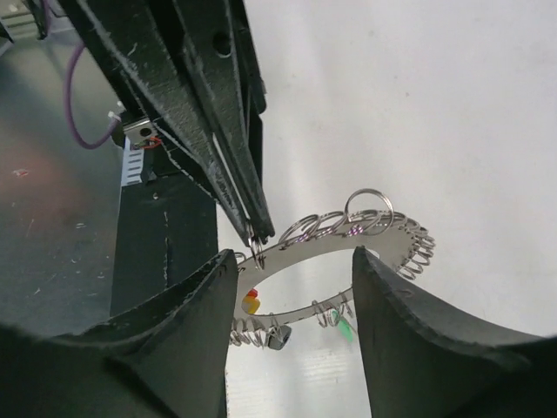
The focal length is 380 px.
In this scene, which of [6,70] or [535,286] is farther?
[6,70]

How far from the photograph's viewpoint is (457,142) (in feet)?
1.496

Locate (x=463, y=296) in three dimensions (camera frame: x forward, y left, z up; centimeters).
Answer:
(37.5, -19.0, -9.0)

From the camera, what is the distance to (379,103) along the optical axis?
50.2 centimetres

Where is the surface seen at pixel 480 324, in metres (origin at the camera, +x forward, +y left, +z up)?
(0.078, -0.044, -0.025)

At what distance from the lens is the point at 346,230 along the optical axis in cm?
17.8

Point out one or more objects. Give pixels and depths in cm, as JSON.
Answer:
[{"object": "bright green key tag", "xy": [346, 326], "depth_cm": 36.9}]

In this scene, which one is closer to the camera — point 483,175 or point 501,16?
point 483,175

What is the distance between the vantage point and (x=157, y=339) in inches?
2.65

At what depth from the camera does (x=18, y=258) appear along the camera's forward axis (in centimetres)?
47.6

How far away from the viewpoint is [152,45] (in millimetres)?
151

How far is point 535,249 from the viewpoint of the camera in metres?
0.384

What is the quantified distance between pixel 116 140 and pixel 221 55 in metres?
0.433

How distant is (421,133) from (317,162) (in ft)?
0.455

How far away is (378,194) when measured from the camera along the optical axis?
16.99 inches

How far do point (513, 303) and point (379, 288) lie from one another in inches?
13.61

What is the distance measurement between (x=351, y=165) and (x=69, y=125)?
418 mm

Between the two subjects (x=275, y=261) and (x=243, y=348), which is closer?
(x=275, y=261)
